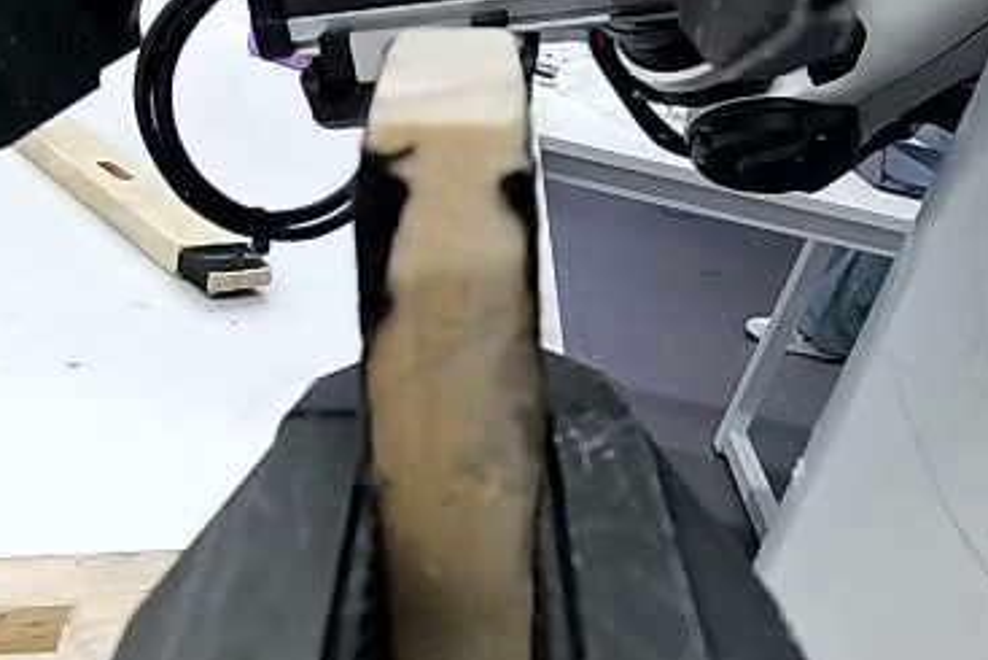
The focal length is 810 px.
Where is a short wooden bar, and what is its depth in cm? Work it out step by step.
Position in the image: (453, 451)
Endpoints: (371, 487), (543, 481)
Span in pixels = √((543 - 371)² + (487 - 481)²) = 172 px
Actual span ≈ 1.4 cm
Depth = focal length · actual span / span in pixels = 810 · 1.4 / 172 = 6.6 cm
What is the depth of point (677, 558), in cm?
6.1
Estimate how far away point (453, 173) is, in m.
0.069
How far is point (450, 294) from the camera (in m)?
0.068
